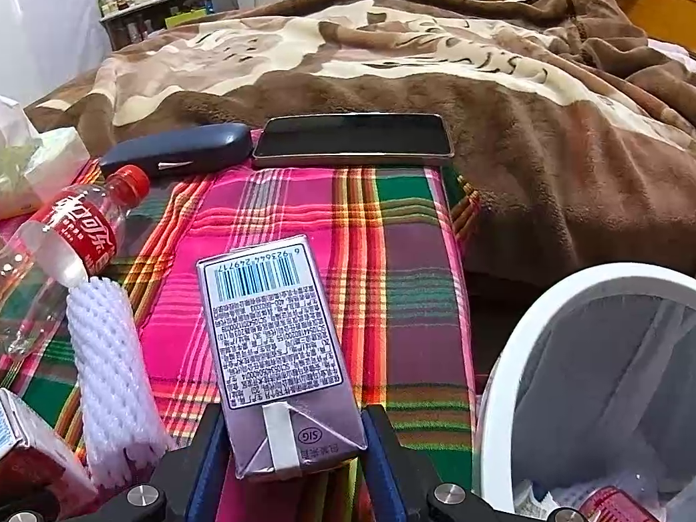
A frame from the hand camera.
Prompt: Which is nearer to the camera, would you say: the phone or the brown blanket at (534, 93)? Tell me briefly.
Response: Closer: the phone

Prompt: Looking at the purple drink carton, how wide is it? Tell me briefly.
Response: My estimate is 0.035 m.

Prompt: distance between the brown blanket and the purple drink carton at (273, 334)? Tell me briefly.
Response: 0.569 m

